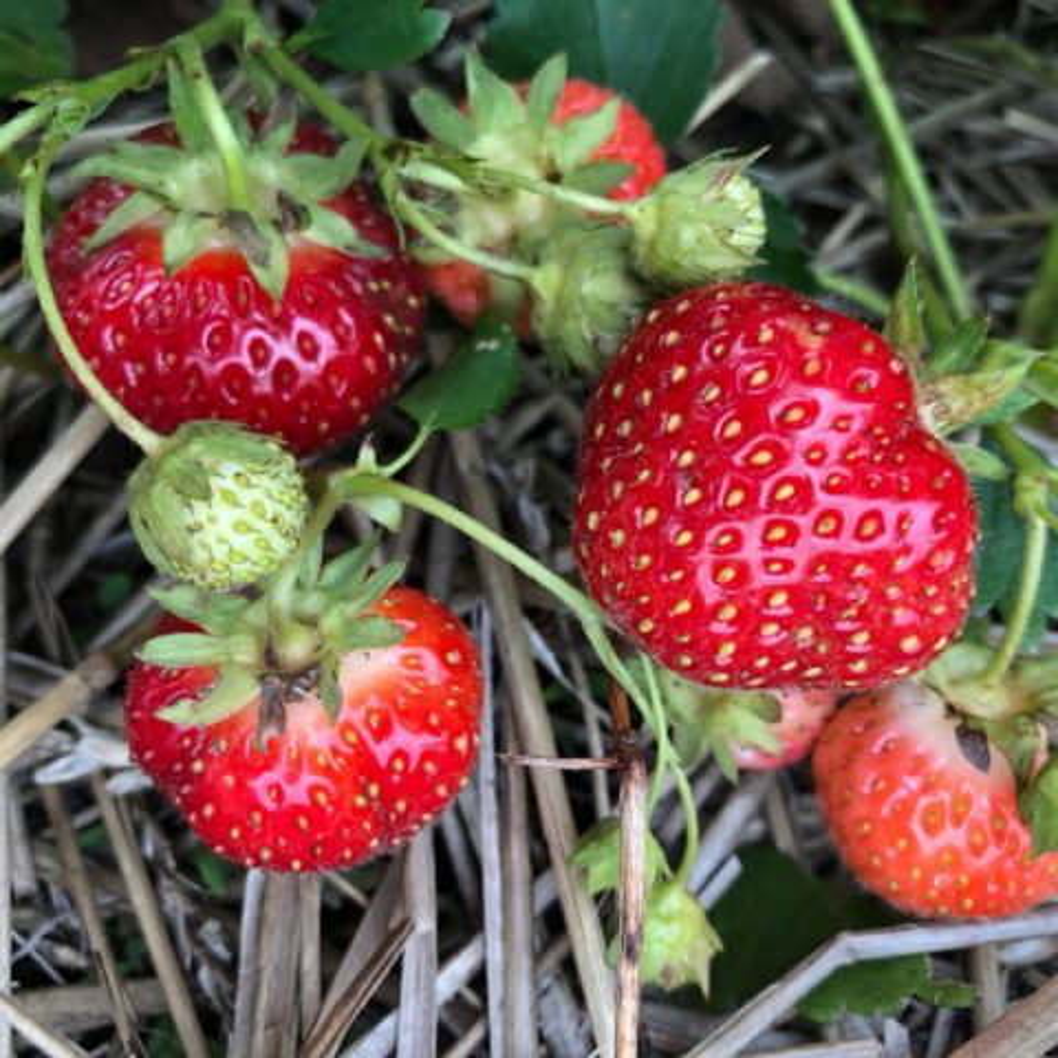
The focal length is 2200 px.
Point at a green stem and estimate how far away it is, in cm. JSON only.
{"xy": [510, 556], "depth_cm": 20.3}
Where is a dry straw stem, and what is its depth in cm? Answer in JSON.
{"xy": [538, 746], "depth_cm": 23.1}
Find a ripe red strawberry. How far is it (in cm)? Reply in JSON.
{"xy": [770, 497], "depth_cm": 19.1}
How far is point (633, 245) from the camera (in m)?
0.21
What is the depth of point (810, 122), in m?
0.28
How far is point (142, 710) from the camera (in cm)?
20.9
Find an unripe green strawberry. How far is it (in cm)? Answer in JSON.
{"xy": [219, 505], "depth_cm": 18.8}
